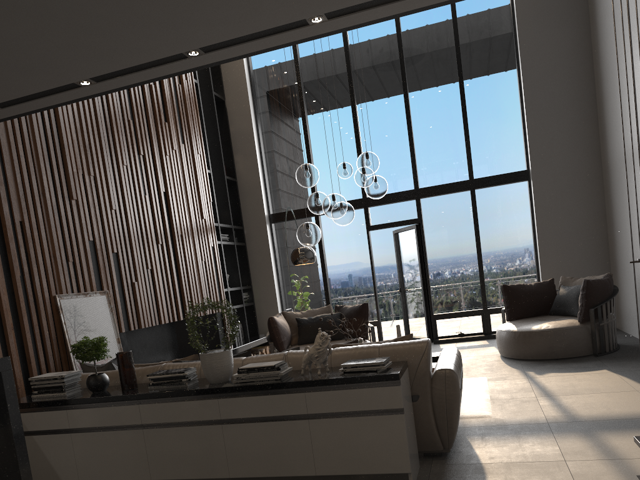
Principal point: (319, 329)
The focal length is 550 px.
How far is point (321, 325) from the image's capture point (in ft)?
25.0

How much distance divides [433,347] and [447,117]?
3.65 m

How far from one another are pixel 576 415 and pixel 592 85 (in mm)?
5840

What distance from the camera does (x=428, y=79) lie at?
8.65m

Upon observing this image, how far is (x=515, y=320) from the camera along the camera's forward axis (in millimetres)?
7280

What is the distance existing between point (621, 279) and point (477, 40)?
420 cm

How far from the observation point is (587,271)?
8.12m

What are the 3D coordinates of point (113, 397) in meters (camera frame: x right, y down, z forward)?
(-1.37, 0.46, 3.63)

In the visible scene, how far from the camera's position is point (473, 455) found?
11.8 feet

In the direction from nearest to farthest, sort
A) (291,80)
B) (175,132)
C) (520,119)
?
(175,132)
(520,119)
(291,80)

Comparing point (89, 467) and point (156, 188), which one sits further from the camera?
point (156, 188)

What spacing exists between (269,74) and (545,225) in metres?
5.21

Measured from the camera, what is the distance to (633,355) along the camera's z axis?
19.8 ft

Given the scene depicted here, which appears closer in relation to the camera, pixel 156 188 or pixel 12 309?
pixel 12 309

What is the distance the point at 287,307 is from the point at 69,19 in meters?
7.27

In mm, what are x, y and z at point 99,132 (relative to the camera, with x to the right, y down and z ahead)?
(-2291, -2047, 5688)

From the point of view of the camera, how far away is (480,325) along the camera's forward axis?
8.87m

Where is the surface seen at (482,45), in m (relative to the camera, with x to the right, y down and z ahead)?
(2.49, -4.35, 8.38)

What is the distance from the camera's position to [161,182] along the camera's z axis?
6778mm

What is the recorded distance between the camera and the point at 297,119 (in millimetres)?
9289

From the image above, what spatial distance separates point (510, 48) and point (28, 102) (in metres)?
7.30

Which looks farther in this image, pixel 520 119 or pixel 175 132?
pixel 520 119

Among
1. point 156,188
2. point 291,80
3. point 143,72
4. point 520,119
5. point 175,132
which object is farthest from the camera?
point 291,80
